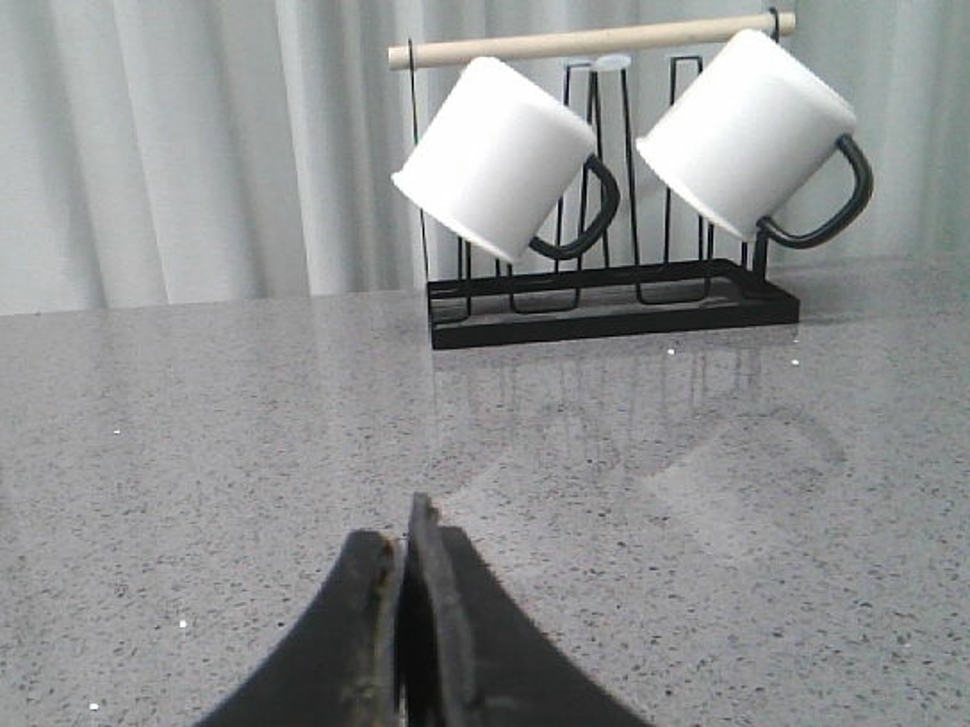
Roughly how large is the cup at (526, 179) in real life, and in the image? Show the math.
Real size ≈ 12.4 cm
Edges: (436, 118), (604, 232)
Size in pixels = √((604 − 436)² + (232 − 118)²) = 203 px
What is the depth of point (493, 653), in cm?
8.3
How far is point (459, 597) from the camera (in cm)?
9.7
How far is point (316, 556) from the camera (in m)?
0.32
